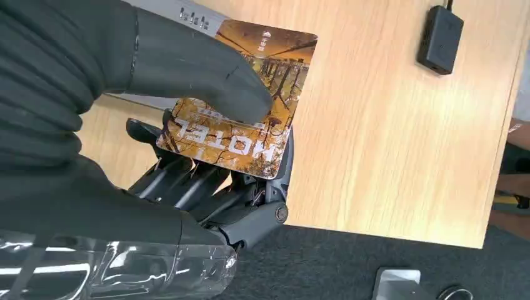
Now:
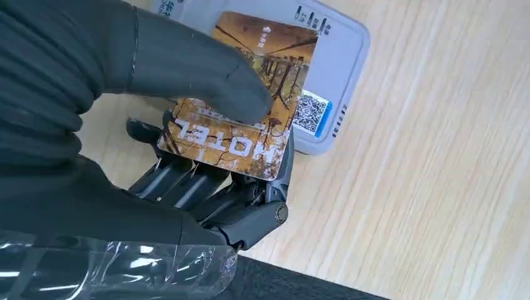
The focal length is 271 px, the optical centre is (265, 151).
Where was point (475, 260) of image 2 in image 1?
[347, 184]
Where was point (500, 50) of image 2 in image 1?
[340, 32]
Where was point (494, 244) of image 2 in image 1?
[358, 171]
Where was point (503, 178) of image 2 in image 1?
[356, 123]
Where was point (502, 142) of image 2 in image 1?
[352, 98]
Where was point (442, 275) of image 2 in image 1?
[326, 198]
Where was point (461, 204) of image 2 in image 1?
[331, 145]
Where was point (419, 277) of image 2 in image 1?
[310, 202]
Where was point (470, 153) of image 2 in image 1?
[331, 107]
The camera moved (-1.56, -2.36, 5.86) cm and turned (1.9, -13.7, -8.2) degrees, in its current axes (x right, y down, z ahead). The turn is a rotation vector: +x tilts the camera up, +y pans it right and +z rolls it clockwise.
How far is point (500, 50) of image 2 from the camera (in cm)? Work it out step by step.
In image 1: (340, 32)
Lens distortion: small
Corrected for the turn = (340, 32) rotated by (-1.9, 13.7, 8.2) degrees = (432, 48)
Shift in x = 432 − 500 = -68 px
Pixels from centre = 432 − 265 = 167 px
Depth = (focal length × move right − pixels from centre × move ahead) ÷ shift = (271 × (-1.56) − 167 × 5.86) ÷ (-68) = (-422.76 − 978.62) ÷ (-68) = -1401.38 ÷ (-68) = 20.6 cm
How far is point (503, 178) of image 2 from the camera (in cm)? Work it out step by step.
In image 1: (356, 123)
Lens distortion: small
Corrected for the turn = (356, 123) rotated by (-1.9, 13.7, 8.2) degrees = (438, 149)
Shift in x = 438 − 503 = -65 px
Pixels from centre = 438 − 265 = 173 px
Depth = (focal length × move right − pixels from centre × move ahead) ÷ shift = (271 × (-1.56) − 173 × 5.86) ÷ (-65) = (-422.76 − 1013.78) ÷ (-65) = -1436.54 ÷ (-65) = 22.1 cm
